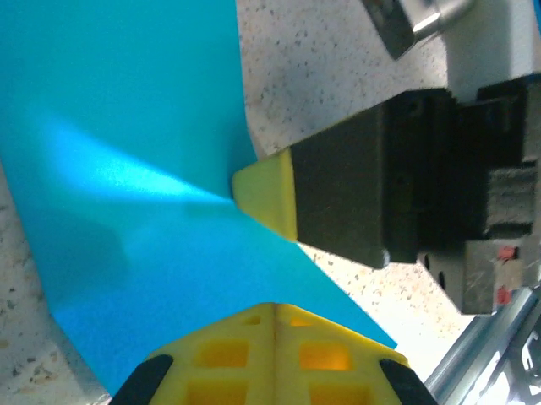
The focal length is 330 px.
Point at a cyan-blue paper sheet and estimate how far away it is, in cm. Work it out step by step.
Position in the image: (124, 139)
Endpoints: (33, 251), (252, 148)
Apparent span = √((252 - 33)² + (251 - 148)²) = 242 px
Physical span ≈ 9.5 cm
Distance from the camera = focal length · physical span / apparent span = 330 · 9.5 / 242 = 13.0 cm
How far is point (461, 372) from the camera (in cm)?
24.4
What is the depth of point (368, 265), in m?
0.119
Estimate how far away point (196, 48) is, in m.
0.147
